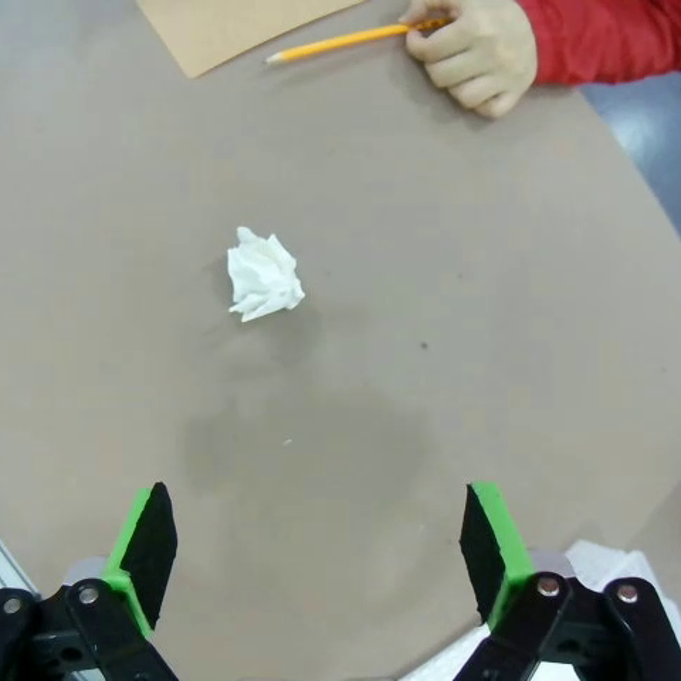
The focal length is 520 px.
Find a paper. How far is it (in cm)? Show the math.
Location: (261, 266)
Opposite edges: (248, 229), (270, 313)
Apparent size = √((270 − 248)² + (313 − 229)²) = 87 px
Physical size ≈ 5.8 cm
Depth = focal length × physical size / apparent size = 520 × 5.8 / 87 = 34.7 cm
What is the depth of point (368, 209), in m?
0.351
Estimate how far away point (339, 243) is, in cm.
34.8
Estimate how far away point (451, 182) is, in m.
0.356
